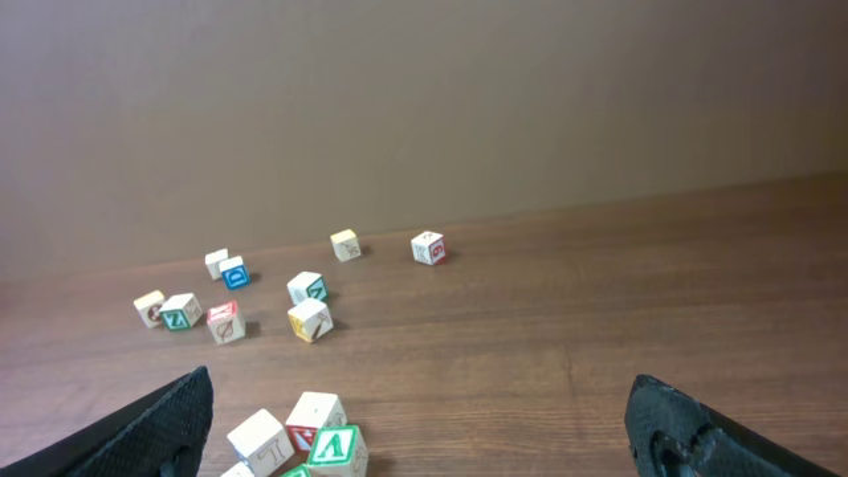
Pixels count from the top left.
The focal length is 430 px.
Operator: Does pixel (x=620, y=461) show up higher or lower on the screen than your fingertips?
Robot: Pixel (x=620, y=461) is lower in the photo.
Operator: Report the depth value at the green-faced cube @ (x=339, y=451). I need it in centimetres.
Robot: About 27.5 centimeters.
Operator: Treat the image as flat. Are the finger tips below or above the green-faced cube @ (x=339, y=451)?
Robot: In the image, the finger tips are above the green-faced cube @ (x=339, y=451).
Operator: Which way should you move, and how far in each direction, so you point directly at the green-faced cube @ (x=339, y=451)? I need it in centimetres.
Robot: Go 5.2 centimeters to the left and 16.8 centimeters down.
